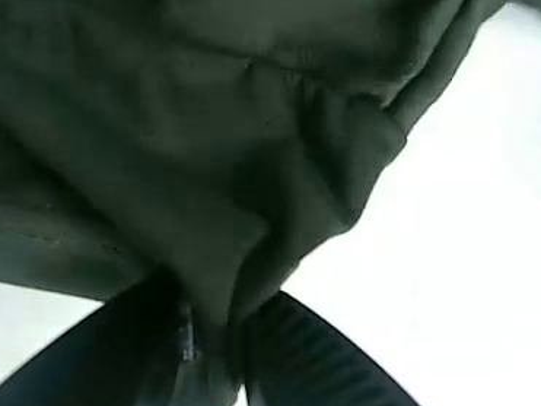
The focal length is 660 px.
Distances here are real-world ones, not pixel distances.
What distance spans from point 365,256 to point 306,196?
32 mm

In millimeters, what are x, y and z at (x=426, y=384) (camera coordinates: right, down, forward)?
(43, 50, 186)

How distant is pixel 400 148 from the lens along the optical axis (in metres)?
0.153

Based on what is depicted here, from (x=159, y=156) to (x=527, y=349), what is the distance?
0.113 meters

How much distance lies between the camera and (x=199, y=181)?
14.8 centimetres

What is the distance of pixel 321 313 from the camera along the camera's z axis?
0.176 metres

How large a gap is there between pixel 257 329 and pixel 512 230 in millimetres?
82

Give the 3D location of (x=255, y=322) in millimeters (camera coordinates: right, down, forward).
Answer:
(-3, 22, 122)

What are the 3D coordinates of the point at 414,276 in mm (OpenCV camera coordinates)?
(37, 19, 173)

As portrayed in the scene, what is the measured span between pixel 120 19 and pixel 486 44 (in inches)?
3.23

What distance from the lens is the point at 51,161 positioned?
0.479 ft

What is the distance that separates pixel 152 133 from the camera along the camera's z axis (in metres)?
0.149

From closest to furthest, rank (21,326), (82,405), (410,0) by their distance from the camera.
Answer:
(82,405) < (410,0) < (21,326)

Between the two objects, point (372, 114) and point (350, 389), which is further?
point (372, 114)

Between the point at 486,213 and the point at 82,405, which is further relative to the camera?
the point at 486,213

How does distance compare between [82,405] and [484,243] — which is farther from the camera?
[484,243]

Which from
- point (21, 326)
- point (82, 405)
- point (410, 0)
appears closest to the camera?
point (82, 405)

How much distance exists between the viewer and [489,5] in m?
0.142

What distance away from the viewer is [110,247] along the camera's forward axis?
0.153 m

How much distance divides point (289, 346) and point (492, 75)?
0.083 metres

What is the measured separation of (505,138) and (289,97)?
0.054m

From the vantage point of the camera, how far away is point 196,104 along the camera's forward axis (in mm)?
148

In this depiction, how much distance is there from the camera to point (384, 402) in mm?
94
